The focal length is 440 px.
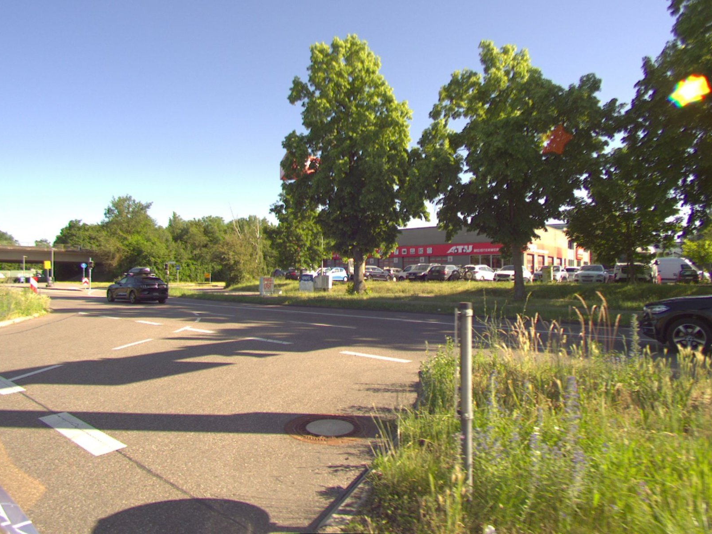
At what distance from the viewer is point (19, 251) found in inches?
2998

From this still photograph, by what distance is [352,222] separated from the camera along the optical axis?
26.7 meters

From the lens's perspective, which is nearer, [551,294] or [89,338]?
[89,338]

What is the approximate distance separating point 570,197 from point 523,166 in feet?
18.0

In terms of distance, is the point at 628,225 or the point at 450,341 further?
the point at 628,225

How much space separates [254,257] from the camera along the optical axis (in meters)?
59.4

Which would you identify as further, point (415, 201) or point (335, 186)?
point (335, 186)

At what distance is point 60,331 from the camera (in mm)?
11284

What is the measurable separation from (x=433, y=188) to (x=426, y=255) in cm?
4284

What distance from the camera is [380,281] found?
37429 mm

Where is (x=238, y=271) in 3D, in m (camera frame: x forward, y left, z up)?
(48.09, 12.89, -0.44)

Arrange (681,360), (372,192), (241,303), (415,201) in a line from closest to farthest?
(681,360) < (415,201) < (372,192) < (241,303)

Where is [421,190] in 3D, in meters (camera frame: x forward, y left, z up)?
(21.23, -3.08, 3.56)

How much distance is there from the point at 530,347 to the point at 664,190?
1277cm

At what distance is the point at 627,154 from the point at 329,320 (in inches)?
613

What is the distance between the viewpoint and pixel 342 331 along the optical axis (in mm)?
12520

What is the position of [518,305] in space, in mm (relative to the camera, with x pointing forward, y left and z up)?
(21418, -7676, -1796)

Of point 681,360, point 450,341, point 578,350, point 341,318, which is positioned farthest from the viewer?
point 341,318

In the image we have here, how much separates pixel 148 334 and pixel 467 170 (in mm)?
14732

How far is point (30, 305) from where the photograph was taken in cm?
1558

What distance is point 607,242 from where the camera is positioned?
80.7 ft

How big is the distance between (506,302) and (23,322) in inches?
793

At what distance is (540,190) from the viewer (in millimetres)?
21505
